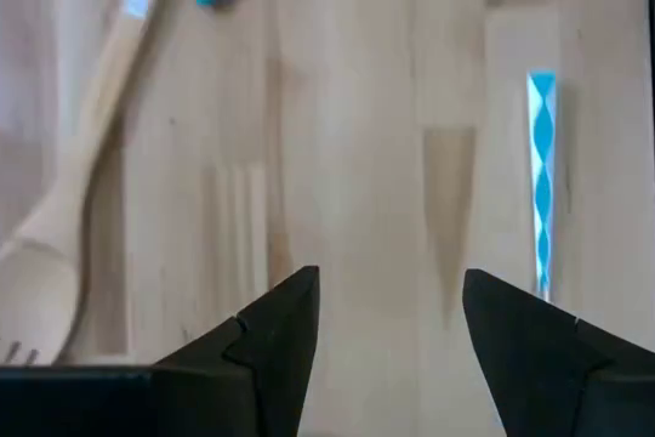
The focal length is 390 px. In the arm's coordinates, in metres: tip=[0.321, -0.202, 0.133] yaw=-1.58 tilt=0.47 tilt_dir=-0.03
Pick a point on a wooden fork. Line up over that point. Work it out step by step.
Wooden fork: pixel (49, 244)
Spot straight below the gripper: (370, 281)
Gap right in the image ≈ -0.192 m
Gap up in the image ≈ 0.021 m
Image right, in the arm's axes = (cos(yaw), sin(yaw)) = (cos(-1.58), sin(-1.58)) = (-0.009, -1.000)
Image up, in the arm's axes = (-sin(yaw), cos(yaw)) = (1.000, -0.009)
Move = gap right · image right + gap up · image up = -0.192 · (-0.009, -1.000) + 0.021 · (1.000, -0.009) = (0.023, 0.192) m
Goal = tip + move = (0.321, -0.202) + (0.023, 0.192) = (0.344, -0.010) m
Distance to move = √(0.023² + 0.192²) = 0.193 m
Already lined up (within 0.02 m)? 0.193 ≥ 0.02, so no
